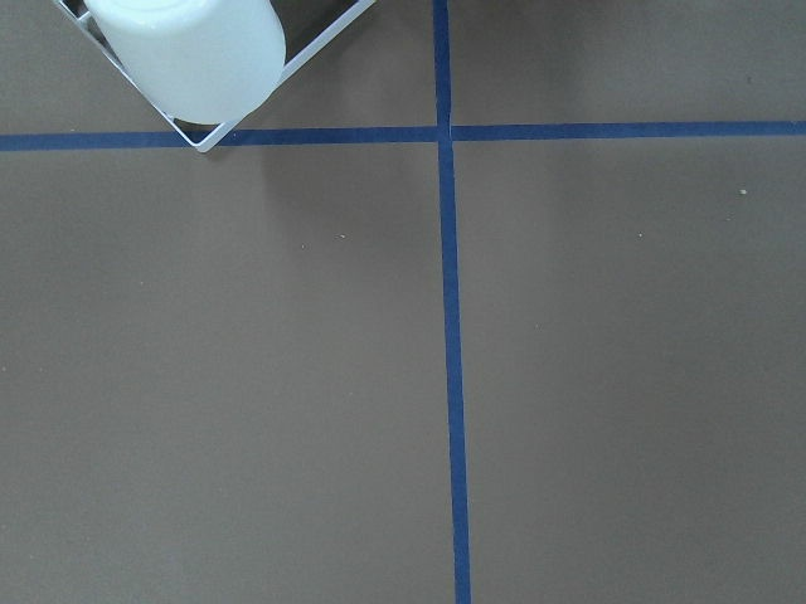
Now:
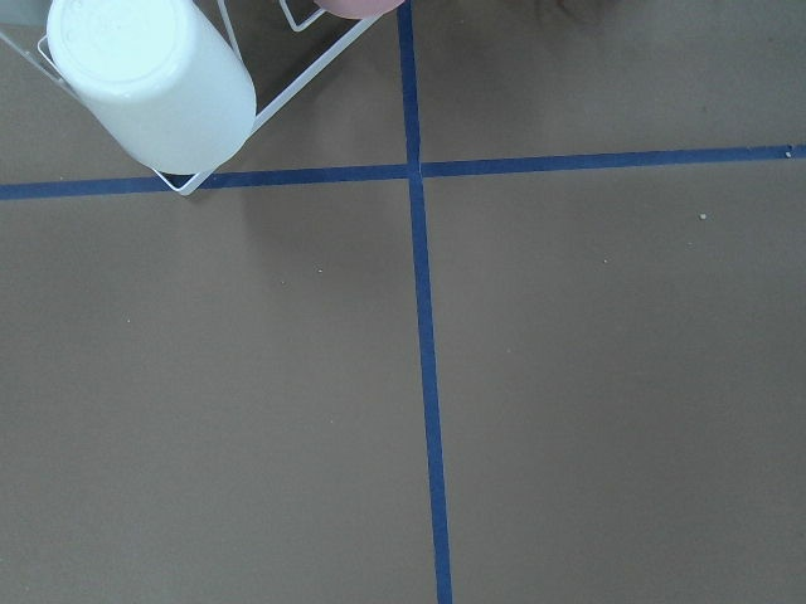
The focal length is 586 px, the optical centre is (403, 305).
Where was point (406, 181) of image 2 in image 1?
[435, 145]
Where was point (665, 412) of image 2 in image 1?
[695, 394]
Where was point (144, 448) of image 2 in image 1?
[154, 415]
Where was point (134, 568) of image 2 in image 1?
[141, 538]
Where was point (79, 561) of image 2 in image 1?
[85, 530]
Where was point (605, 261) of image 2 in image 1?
[639, 235]
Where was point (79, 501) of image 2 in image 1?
[86, 468]
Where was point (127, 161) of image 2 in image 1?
[144, 114]
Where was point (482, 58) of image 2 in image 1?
[519, 17]
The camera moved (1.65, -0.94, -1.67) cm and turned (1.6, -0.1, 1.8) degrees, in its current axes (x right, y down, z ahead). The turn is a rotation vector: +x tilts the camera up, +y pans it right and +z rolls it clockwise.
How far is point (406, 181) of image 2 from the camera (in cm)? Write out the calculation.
Same point in image 1: (435, 145)
Lens distortion: small
With the camera's turn undone = (435, 145) rotated by (-1.6, 0.1, -1.8) degrees = (431, 162)
Shift in x = 431 − 406 = 25 px
Pixels from centre = 431 − 403 = 28 px
Depth = (focal length × move right − pixels from centre × move ahead) ÷ shift = (586 × 1.65 − 28 × (-1.67)) ÷ 25 = (966.9 − (-46.76)) ÷ 25 = 1013.66 ÷ 25 = 40.5 cm
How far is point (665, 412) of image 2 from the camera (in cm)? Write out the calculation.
Same point in image 1: (695, 394)
Lens distortion: small
With the camera's turn undone = (695, 394) rotated by (-1.6, 0.1, -1.8) degrees = (701, 402)
Shift in x = 701 − 665 = 36 px
Pixels from centre = 701 − 403 = 298 px
Depth = (focal length × move right − pixels from centre × move ahead) ÷ shift = (586 × 1.65 − 298 × (-1.67)) ÷ 36 = (966.9 − (-497.66)) ÷ 36 = 1464.56 ÷ 36 = 40.7 cm
